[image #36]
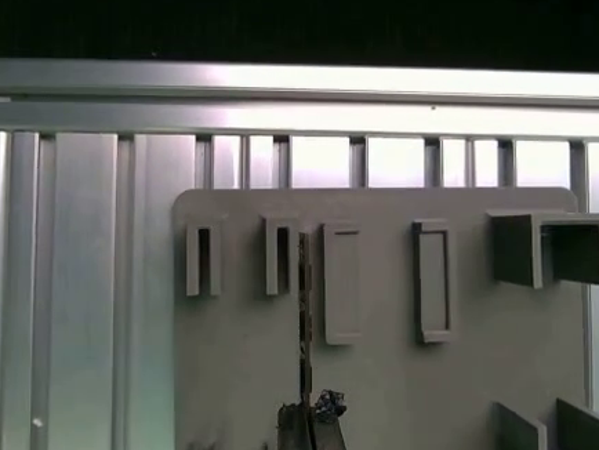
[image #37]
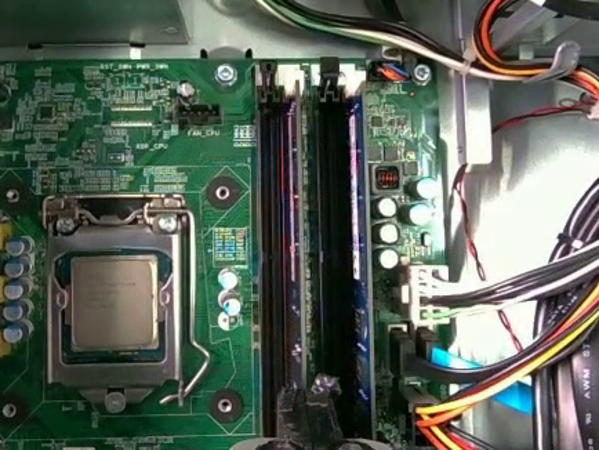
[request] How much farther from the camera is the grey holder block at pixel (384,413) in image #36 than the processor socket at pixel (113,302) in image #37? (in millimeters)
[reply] 93 mm
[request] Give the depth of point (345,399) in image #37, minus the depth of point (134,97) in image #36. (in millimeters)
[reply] -83 mm
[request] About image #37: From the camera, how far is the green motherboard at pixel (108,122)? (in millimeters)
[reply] 194 mm
